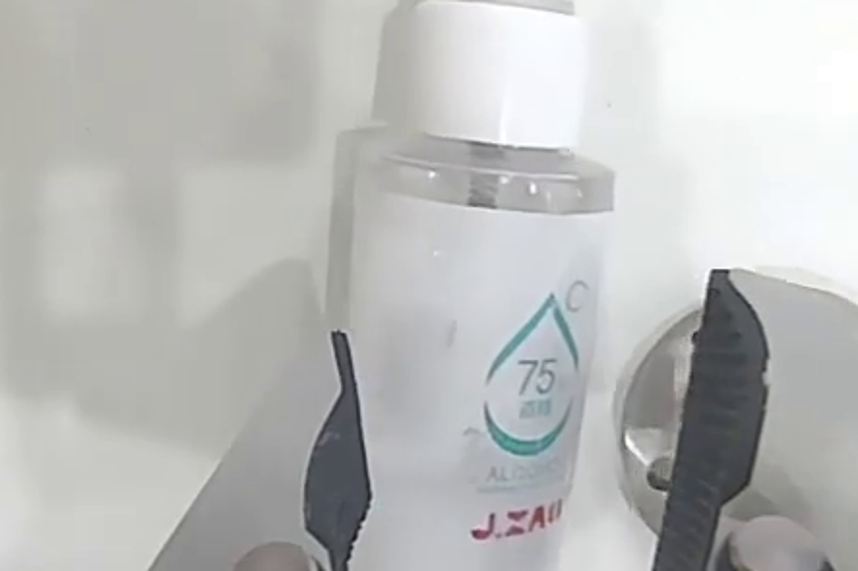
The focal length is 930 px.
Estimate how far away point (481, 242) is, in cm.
13.2
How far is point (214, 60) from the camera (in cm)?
16.2
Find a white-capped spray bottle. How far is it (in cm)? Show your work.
Pixel: (479, 210)
Opposite edges: (351, 257), (599, 286)
Apparent size = √((599 − 351)² + (286 − 257)²) = 250 px
Real size ≈ 3.8 cm
Depth = focal length × real size ÷ apparent size = 930 × 3.8 ÷ 250 = 14.1 cm
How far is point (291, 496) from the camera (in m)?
0.099
